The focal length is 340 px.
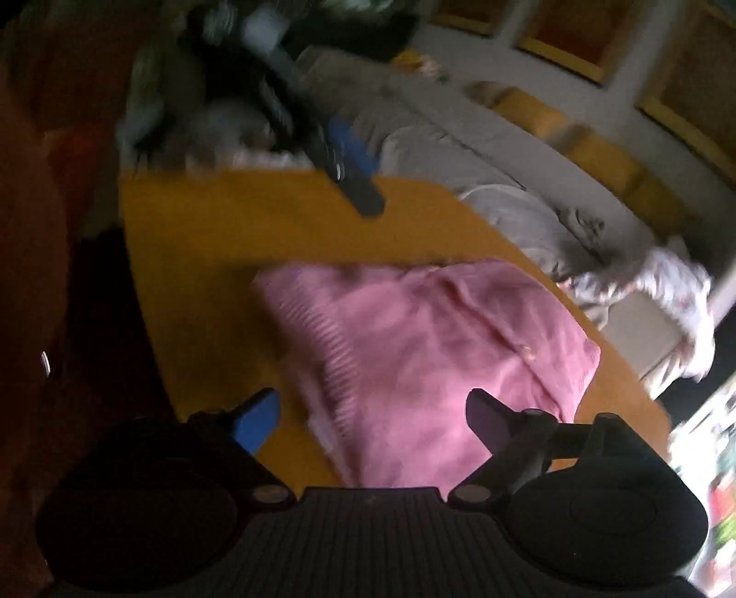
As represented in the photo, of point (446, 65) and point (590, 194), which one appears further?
point (446, 65)

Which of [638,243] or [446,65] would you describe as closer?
[638,243]

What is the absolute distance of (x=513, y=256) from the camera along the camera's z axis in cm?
48.8

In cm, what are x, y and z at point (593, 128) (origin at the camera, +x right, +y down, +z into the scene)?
(121.2, -101.2, 138.3)

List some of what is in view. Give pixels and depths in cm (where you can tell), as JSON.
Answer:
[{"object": "dark red sleeve", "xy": [28, 276]}, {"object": "sweater", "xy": [437, 350], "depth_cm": 19.3}]

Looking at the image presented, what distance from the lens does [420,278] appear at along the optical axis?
10.19 inches

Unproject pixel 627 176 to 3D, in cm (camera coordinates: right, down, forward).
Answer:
(126.3, -67.2, 124.5)

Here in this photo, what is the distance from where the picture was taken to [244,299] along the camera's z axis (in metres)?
0.208

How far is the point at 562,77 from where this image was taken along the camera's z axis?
56.30 inches

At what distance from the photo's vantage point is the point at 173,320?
0.173 m

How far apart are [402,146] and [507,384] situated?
136.6 cm

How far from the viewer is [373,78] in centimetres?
205.8

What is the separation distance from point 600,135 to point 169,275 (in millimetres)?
1973

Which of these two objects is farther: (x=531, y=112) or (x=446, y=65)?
(x=446, y=65)

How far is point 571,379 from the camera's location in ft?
0.751

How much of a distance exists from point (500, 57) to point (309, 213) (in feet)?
7.530

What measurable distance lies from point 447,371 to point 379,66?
2648 mm

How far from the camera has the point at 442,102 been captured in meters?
1.876
